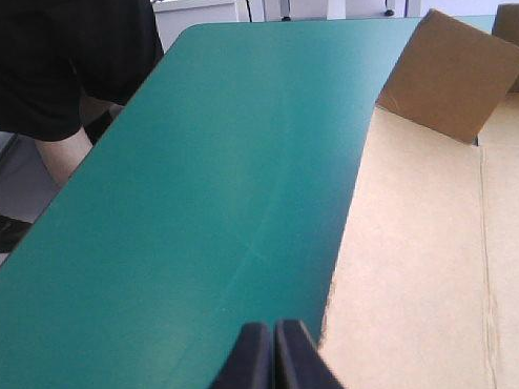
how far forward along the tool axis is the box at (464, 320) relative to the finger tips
Around 18 cm forward.
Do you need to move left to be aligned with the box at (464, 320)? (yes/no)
no
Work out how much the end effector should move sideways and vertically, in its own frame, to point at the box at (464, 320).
Shift 12 cm right and 10 cm down.
